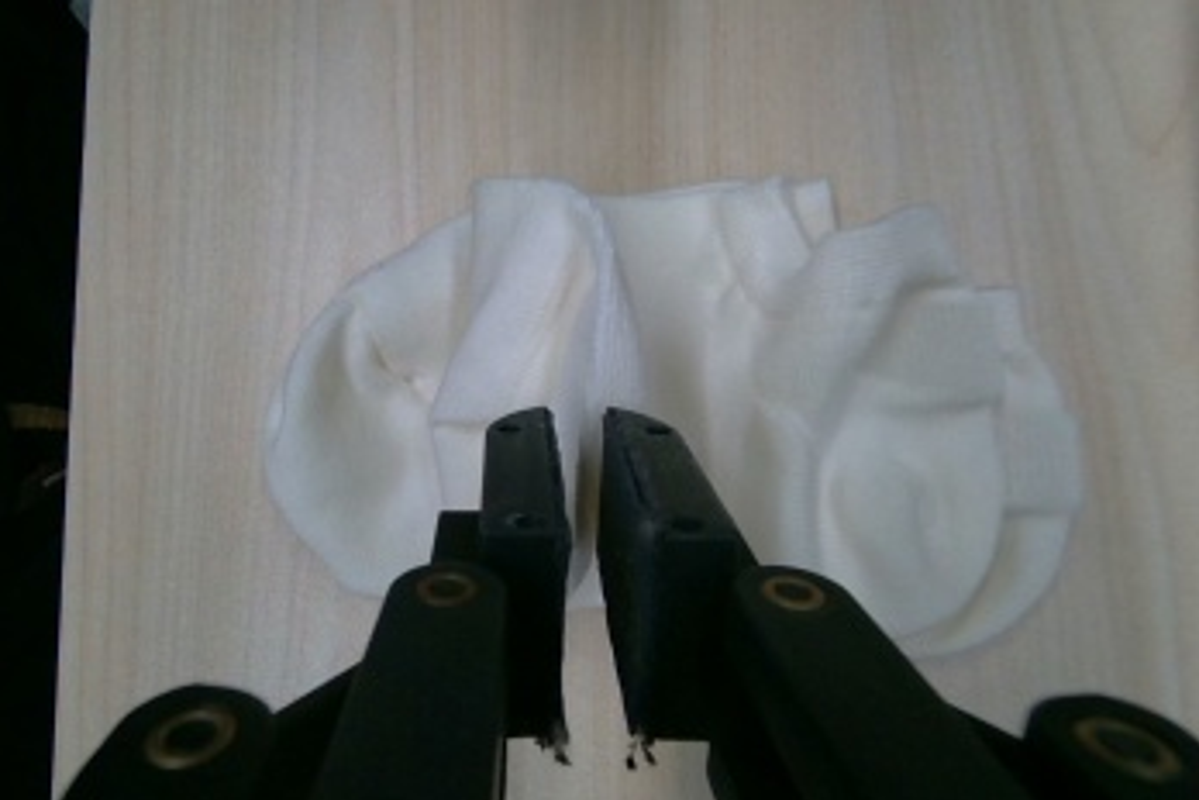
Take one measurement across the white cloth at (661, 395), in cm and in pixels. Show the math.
True size ≈ 15.9 cm
Endpoints: (295, 356), (1076, 441)
Apparent size = sqrt((1076 - 295)^2 + (441 - 356)^2) = 786 px
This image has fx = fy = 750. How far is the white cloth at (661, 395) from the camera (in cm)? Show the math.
Distance from the camera = focal length * true size / apparent size = 750 * 15.9 / 786 = 15.2 cm
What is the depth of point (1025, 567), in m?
0.144
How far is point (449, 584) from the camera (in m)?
0.070
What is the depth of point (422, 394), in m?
0.163
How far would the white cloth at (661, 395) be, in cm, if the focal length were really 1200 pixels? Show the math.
Distance from the camera = focal length * true size / apparent size = 1200 * 15.9 / 786 = 24.3 cm
